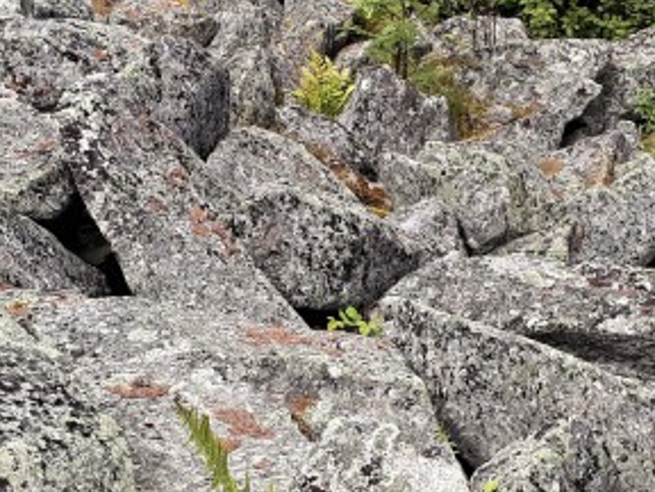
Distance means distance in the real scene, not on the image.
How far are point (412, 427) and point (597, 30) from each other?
59.4 feet

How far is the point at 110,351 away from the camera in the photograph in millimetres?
6297

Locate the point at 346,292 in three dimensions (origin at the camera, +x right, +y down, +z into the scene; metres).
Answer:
(0.13, 0.34, 8.97)

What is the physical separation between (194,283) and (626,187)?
601 centimetres

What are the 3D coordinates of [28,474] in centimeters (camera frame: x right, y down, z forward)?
(-108, 82, 440)

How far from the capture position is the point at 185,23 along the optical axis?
14715mm

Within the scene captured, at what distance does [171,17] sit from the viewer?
1483cm

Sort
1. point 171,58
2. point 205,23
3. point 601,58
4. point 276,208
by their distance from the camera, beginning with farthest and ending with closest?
point 601,58, point 205,23, point 171,58, point 276,208

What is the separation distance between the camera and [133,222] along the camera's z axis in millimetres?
7840

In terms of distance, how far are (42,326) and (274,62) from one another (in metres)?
8.88

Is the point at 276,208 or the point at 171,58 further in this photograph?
the point at 171,58

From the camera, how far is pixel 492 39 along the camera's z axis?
18.1m

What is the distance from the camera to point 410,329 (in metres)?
7.75

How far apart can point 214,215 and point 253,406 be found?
98.4 inches

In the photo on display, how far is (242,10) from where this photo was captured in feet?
50.7

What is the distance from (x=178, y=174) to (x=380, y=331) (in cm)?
172

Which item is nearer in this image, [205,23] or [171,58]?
[171,58]

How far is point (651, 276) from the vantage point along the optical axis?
898 cm

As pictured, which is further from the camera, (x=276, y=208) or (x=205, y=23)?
(x=205, y=23)

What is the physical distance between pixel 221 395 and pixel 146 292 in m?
1.69

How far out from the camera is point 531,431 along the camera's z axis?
23.0 feet

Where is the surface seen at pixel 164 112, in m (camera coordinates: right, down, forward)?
(-1.34, -1.09, 10.13)

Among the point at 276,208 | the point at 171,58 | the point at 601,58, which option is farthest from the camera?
the point at 601,58
